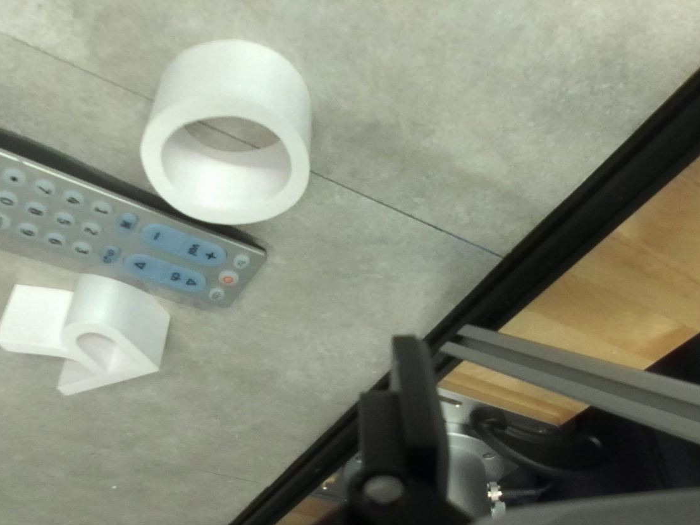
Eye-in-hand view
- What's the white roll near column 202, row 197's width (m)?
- 0.062 m.
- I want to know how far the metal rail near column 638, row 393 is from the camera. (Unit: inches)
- 11.0 in.
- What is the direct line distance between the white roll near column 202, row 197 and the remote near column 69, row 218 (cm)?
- 6.8 cm.
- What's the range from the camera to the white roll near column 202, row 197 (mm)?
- 288 mm.
